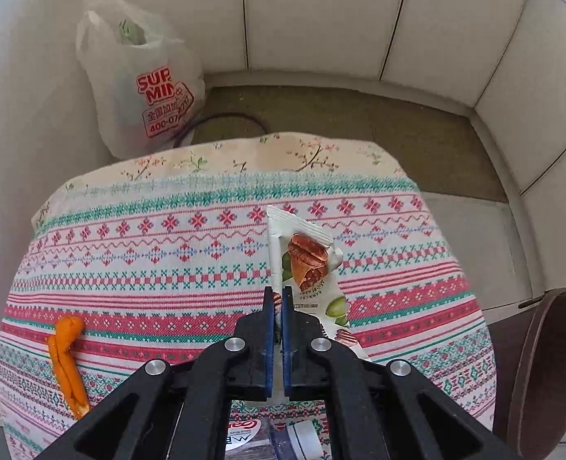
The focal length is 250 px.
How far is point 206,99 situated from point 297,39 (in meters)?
0.332

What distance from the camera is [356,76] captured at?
642 millimetres

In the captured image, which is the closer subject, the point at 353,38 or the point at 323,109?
the point at 353,38

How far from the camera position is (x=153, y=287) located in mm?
198

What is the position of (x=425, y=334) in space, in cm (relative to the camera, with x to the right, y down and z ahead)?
(12.7, 9.2, 18.6)

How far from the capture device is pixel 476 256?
49.7 cm

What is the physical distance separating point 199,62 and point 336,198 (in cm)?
61.4

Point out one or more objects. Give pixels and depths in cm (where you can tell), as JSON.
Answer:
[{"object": "brown bin", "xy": [543, 370]}, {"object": "white plastic bag", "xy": [135, 83], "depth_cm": 42.8}, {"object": "tablecloth", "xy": [181, 247], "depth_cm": 21.6}, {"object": "orange peel", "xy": [68, 358]}, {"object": "snack packet", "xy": [308, 268], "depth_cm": 12.8}, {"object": "clear bottle", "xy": [275, 445]}]

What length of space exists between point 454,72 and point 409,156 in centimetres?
36.6

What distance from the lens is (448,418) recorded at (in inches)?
1.65

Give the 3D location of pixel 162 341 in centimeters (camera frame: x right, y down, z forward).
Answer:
(-10.1, 9.3, 18.0)

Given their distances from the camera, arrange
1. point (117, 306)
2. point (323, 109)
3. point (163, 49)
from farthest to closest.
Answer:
point (323, 109)
point (163, 49)
point (117, 306)

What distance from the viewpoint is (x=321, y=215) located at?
234mm

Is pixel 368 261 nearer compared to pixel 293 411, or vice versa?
pixel 293 411

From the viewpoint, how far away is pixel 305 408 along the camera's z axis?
0.160 meters

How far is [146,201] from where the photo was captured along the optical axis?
0.236 meters

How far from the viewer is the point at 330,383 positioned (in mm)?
63

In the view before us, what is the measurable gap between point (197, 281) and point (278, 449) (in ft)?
0.482
